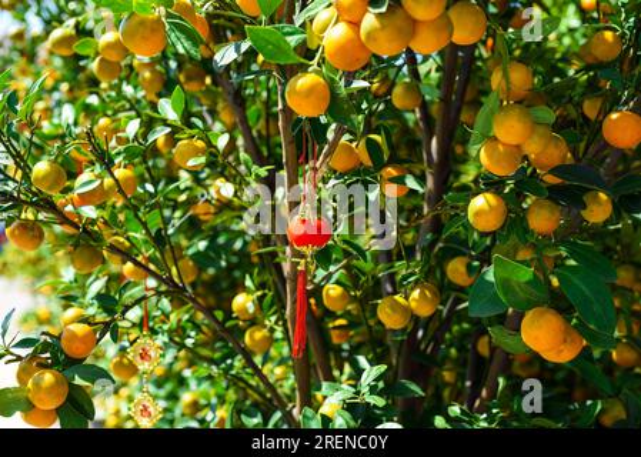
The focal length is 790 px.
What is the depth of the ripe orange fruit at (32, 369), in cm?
84.1
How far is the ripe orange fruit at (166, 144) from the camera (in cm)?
117.3
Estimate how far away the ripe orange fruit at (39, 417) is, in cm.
83.0
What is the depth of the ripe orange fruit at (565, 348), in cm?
74.1
